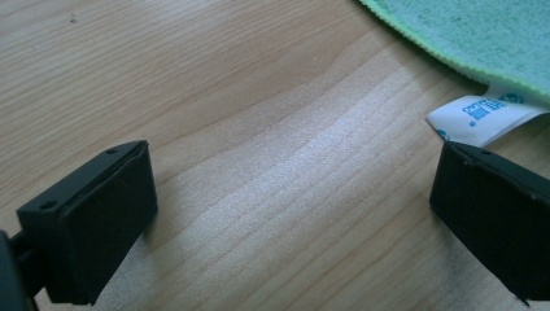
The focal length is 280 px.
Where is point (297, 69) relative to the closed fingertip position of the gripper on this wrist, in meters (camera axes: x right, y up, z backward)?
(0.000, 0.038, -0.007)

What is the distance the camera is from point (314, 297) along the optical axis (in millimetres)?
86

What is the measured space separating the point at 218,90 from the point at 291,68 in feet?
0.104

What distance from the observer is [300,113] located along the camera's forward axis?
11.0 cm

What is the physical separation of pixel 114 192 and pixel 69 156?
0.177 feet

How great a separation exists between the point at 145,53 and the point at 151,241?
0.262ft

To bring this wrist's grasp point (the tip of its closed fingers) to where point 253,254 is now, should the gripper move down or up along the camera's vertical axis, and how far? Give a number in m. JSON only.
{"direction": "down", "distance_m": 0.030}

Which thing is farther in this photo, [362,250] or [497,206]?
[362,250]

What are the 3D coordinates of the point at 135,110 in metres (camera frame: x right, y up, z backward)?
(-0.055, 0.018, -0.110)

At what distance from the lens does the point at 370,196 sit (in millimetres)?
98

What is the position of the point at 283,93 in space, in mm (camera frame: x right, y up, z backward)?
(3, 25, -114)

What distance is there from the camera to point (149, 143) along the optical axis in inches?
4.14

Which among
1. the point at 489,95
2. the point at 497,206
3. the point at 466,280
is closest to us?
the point at 497,206

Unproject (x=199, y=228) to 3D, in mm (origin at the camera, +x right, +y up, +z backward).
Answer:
(-25, -24, -93)

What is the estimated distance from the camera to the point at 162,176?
10.0 centimetres

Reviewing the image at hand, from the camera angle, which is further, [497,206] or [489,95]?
[489,95]

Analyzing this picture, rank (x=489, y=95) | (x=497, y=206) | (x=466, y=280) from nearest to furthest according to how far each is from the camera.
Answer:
(x=497, y=206) → (x=466, y=280) → (x=489, y=95)

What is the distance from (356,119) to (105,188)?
0.086 metres

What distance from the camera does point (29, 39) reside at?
124mm

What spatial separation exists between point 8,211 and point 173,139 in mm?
59

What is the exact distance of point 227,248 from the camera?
0.299ft

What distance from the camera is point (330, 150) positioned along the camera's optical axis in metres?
0.104

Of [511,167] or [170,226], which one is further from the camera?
[170,226]

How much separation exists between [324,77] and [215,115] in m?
0.048

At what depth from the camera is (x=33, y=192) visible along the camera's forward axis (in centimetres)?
9.8

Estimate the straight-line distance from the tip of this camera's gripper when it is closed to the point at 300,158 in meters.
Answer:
0.009

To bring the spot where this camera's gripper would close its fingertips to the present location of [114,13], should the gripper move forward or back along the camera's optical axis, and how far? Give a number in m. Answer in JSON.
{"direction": "forward", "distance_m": 0.019}
